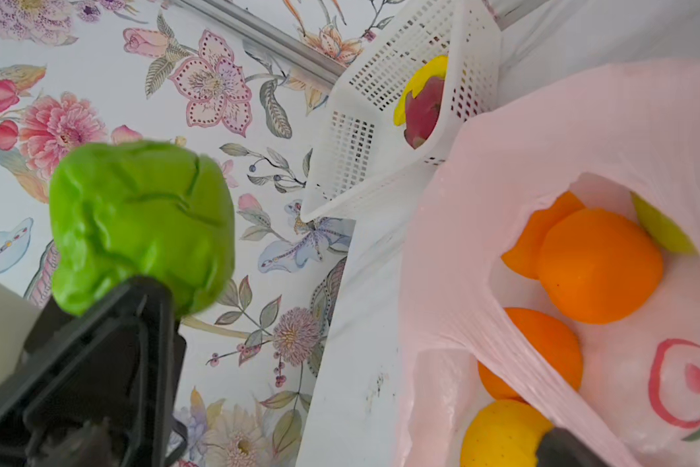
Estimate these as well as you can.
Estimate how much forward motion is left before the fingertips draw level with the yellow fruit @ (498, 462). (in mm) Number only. 133
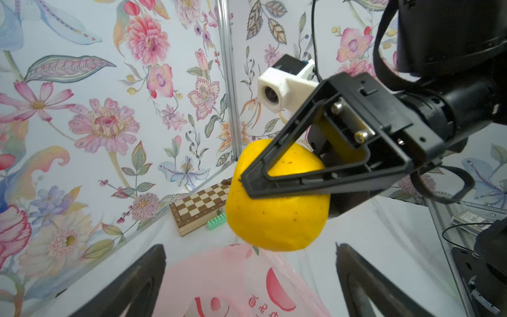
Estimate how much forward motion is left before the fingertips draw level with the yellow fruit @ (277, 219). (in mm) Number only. 8
